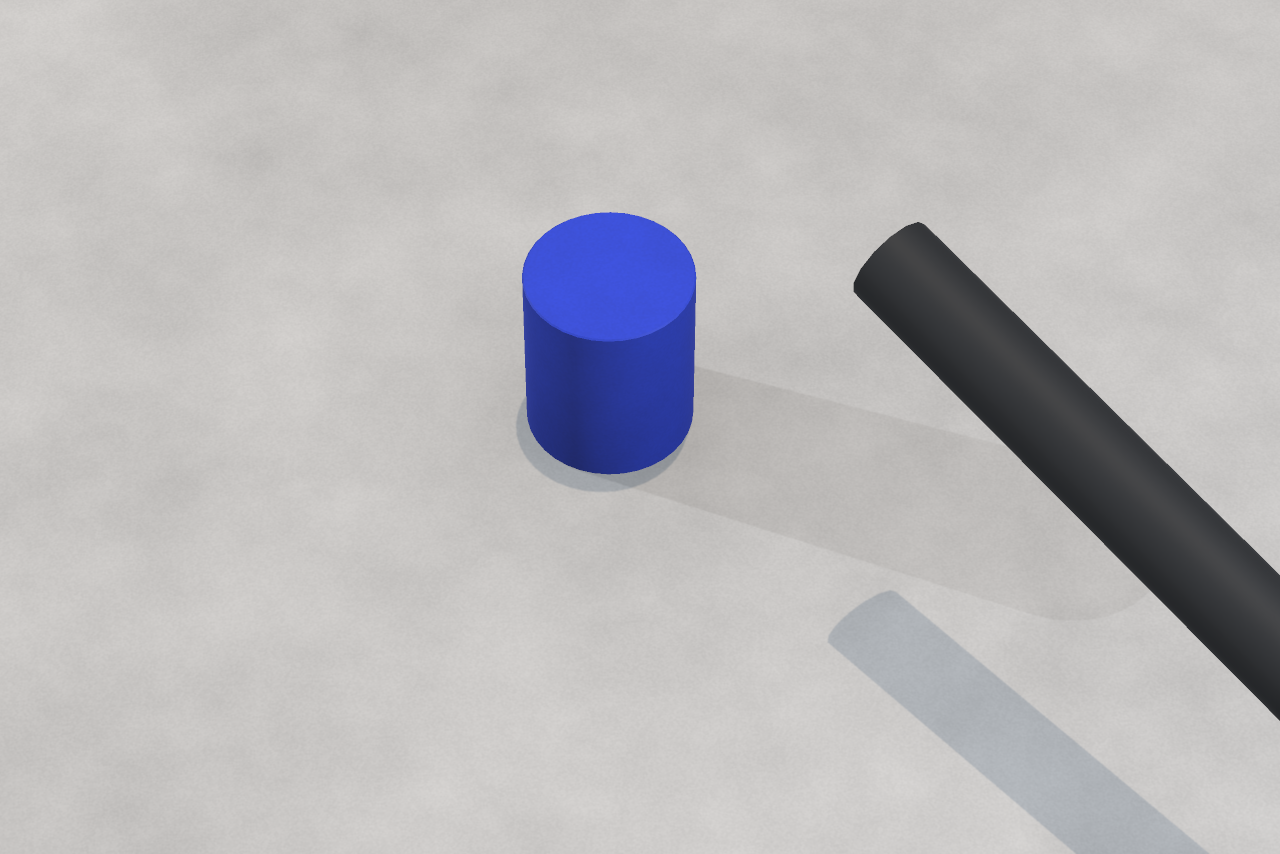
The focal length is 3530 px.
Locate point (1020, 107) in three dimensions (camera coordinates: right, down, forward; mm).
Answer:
(106, -89, 982)

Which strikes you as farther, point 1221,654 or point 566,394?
point 566,394

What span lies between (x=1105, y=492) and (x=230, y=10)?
1.170ft

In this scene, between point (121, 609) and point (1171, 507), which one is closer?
point (1171, 507)

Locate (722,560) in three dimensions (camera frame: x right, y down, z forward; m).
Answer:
(0.021, 0.033, 0.880)

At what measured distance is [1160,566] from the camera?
0.750m

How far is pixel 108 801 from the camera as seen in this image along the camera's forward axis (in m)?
0.834

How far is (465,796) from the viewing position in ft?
2.739

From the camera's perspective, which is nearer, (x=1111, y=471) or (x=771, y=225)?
(x=1111, y=471)

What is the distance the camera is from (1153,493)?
753mm

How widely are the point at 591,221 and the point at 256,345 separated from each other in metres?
0.103

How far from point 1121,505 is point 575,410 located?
0.175 m

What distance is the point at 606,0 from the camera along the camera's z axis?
1.009 m

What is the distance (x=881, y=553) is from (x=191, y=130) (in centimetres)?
23.6

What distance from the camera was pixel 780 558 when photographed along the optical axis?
34.67 inches

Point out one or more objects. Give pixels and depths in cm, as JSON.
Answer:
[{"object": "cylinder", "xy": [609, 342], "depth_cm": 85.8}]

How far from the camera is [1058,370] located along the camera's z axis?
767mm

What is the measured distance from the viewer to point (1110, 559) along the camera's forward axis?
0.881 meters
